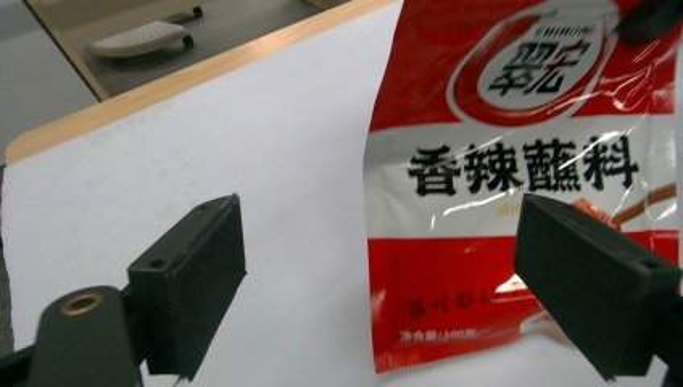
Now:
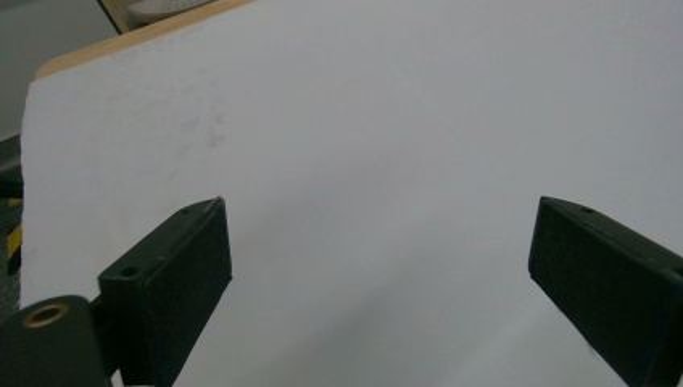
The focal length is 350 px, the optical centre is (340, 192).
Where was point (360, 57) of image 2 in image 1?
[317, 137]
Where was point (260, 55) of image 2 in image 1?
[227, 136]
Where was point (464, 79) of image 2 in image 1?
hidden
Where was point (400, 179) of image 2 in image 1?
[353, 261]
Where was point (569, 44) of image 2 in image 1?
hidden
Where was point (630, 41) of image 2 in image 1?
hidden
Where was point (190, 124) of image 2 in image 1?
[167, 211]
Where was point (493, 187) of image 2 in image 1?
hidden
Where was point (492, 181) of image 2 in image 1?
hidden
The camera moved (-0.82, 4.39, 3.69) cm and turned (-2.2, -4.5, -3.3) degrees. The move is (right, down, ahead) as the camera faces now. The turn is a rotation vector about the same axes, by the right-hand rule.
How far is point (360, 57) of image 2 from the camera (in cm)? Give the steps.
In image 1: (317, 137)
Lens distortion: small
Without the rotation = (317, 137) rotated by (2.2, 4.5, 3.3) degrees = (348, 123)
Parallax in y = 123 - 57 = 66 px
Pixels from centre = 123 - 192 = -69 px
Depth = (focal length * move down - pixels from centre * move ahead) / parallax = (350 * 4.39 - (-69) * 3.69) / 66 = (1536.5 - (-254.61)) / 66 = 1791.11 / 66 = 27.1 cm
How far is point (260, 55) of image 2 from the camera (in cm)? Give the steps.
In image 1: (227, 136)
Lens distortion: small
Without the rotation = (227, 136) rotated by (2.2, 4.5, 3.3) degrees = (260, 118)
Parallax in y = 118 - 55 = 63 px
Pixels from centre = 118 - 192 = -74 px
Depth = (focal length * move down - pixels from centre * move ahead) / parallax = (350 * 4.39 - (-74) * 3.69) / 63 = (1536.5 - (-273.06)) / 63 = 1809.56 / 63 = 28.7 cm
